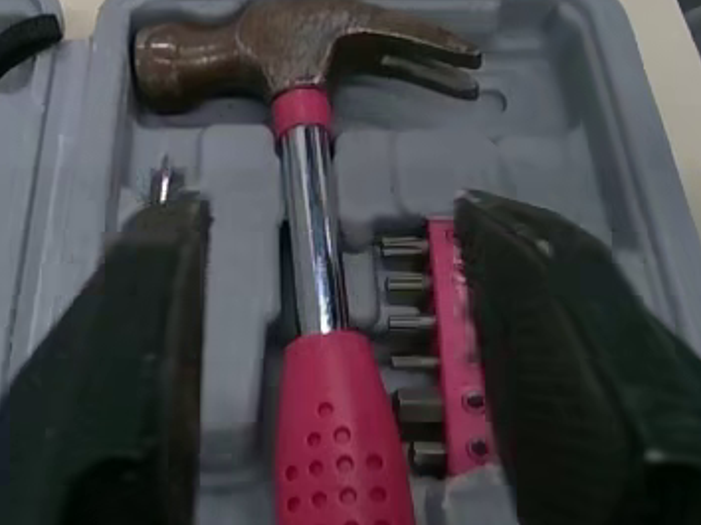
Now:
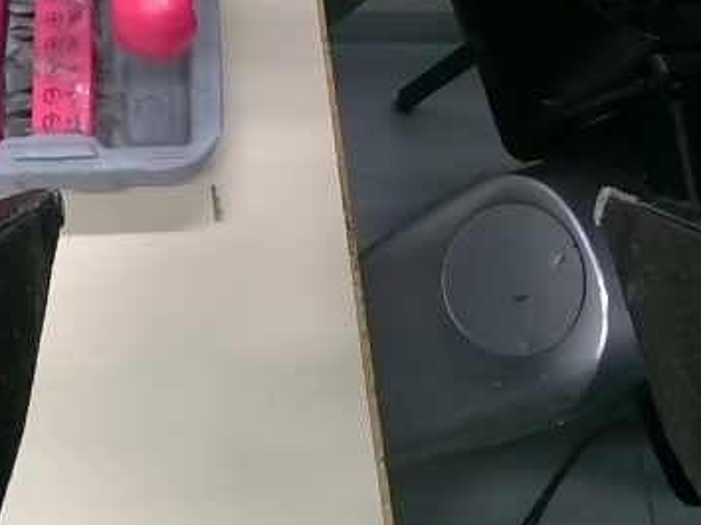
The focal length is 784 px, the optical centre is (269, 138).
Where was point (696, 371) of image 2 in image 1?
on the gripper
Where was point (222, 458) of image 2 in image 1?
out of view
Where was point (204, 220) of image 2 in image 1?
out of view
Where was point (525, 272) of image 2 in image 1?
out of view
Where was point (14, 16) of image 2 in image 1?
out of view
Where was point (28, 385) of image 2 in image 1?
on the gripper
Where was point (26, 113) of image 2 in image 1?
out of view
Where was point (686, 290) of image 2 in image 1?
on the gripper
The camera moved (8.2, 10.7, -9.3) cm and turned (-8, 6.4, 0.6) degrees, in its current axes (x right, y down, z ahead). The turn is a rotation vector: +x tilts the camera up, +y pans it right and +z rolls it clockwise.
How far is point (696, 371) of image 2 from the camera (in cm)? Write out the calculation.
Match in image 1: it moves with the camera, so can't triangulate
Estimated depth ~ 8.1 cm
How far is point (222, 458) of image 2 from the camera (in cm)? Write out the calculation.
Match in image 1: out of view, so can't triangulate
Estimated depth ~ 19.1 cm
